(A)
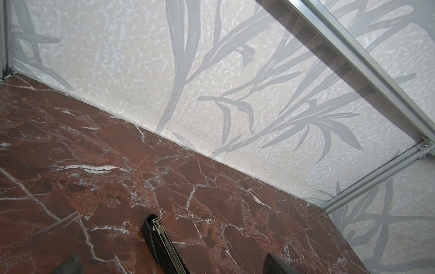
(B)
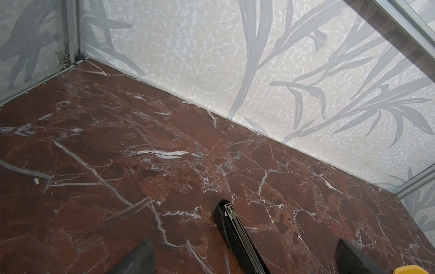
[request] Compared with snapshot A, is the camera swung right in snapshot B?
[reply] no
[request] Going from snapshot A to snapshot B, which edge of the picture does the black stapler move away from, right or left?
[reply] left
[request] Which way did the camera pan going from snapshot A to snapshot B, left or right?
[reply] left
